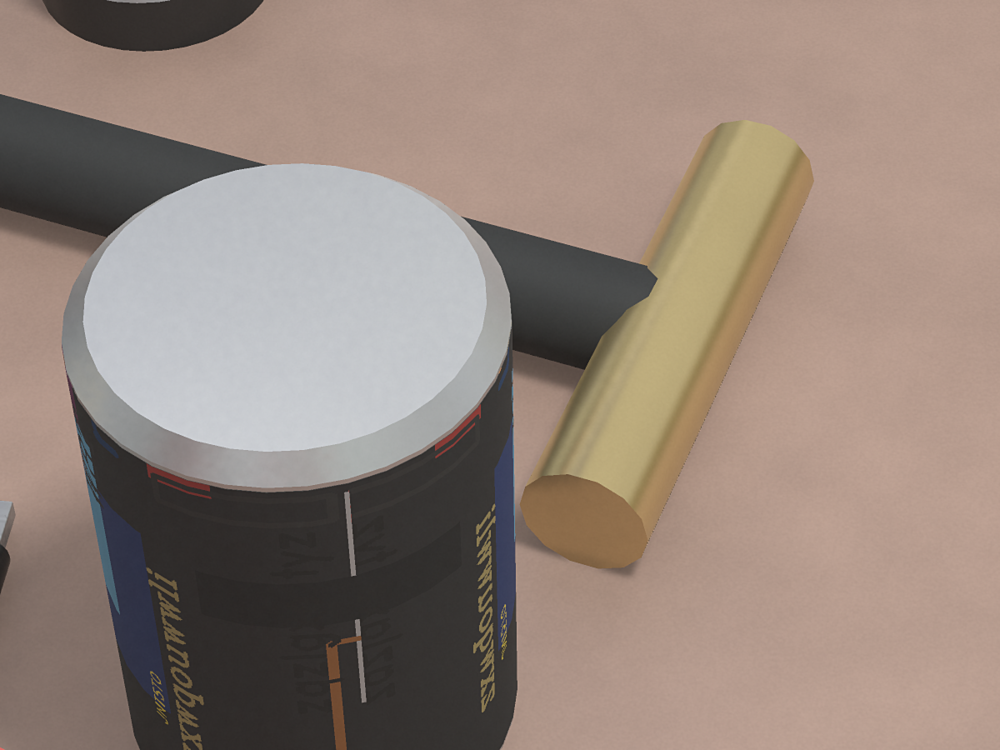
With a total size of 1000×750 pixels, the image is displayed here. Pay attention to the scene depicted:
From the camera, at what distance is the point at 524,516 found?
0.551m

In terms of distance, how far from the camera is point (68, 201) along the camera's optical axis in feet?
1.986

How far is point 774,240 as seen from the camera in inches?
23.26

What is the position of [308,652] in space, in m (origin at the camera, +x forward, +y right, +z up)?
(0.461, -0.032, -0.046)

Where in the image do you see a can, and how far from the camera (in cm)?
(302, 464), 43.0 cm

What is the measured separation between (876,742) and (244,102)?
227 millimetres

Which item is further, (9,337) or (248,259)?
(9,337)

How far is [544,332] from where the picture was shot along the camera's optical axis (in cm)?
57.6

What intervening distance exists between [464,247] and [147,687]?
9.9 centimetres

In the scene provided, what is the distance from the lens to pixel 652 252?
22.95 inches

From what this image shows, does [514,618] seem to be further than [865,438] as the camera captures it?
No

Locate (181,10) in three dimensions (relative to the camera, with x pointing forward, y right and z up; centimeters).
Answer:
(65.7, -7.6, 8.7)

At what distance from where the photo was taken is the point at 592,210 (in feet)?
2.049

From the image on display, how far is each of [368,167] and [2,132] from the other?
0.084 metres

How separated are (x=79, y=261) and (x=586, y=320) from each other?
0.121 meters

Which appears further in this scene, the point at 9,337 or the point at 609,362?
the point at 9,337

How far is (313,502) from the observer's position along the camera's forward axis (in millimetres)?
433

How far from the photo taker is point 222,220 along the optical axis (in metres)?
0.465
